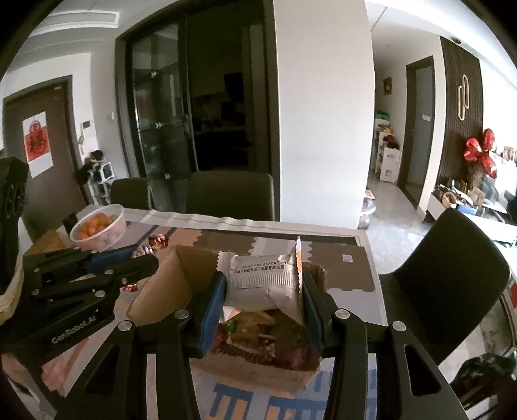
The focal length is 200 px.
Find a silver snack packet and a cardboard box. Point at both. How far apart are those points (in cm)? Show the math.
Silver snack packet: pixel (268, 282), depth ≈ 10.3 cm
Cardboard box: pixel (185, 271), depth ≈ 33.1 cm
Difference in the image plane ≈ 14.9 cm
Depth difference = 33.1 − 10.3 = 22.8 cm
Distance = √(difference in the image plane² + depth difference²) = √(14.9² + 22.8²) = 27.2 cm
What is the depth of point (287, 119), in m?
1.130
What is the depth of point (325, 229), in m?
0.594
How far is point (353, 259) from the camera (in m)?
0.472
